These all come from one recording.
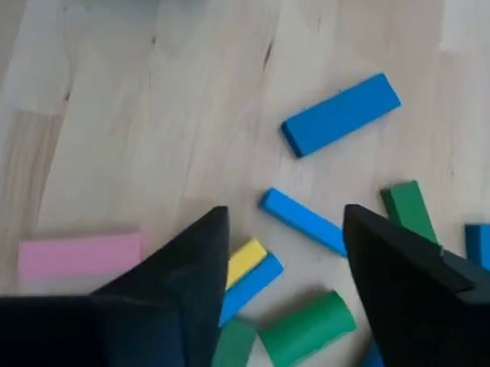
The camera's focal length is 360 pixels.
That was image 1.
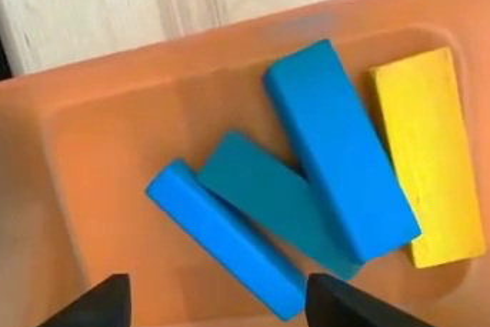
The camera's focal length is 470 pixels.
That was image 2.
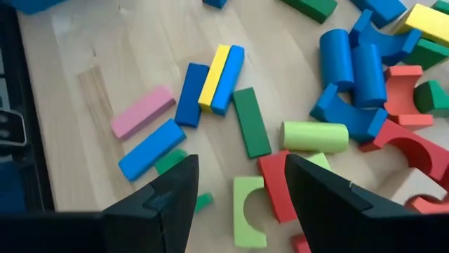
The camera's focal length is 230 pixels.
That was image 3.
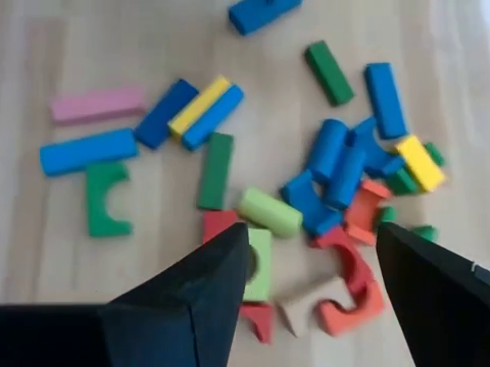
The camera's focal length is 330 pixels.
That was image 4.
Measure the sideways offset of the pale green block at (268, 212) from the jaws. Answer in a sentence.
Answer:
It's 1.0 in left.
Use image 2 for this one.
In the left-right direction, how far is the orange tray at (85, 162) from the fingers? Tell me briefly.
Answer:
Estimate: 2.1 in left.
